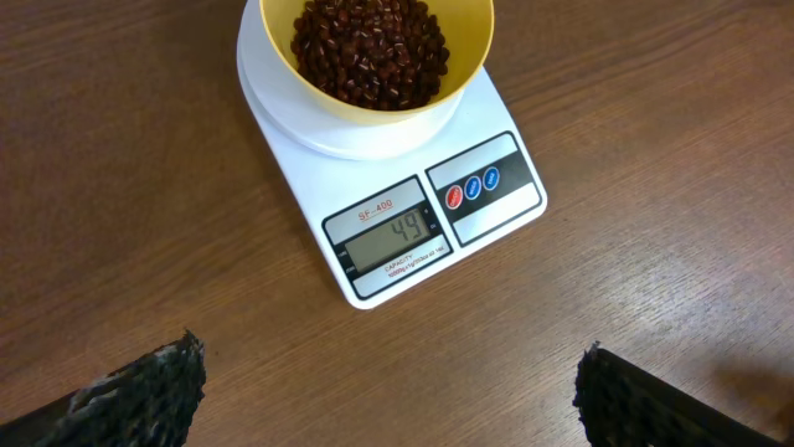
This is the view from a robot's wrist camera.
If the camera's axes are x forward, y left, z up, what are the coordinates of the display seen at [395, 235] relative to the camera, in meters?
(0.253, 0.002, -0.007)

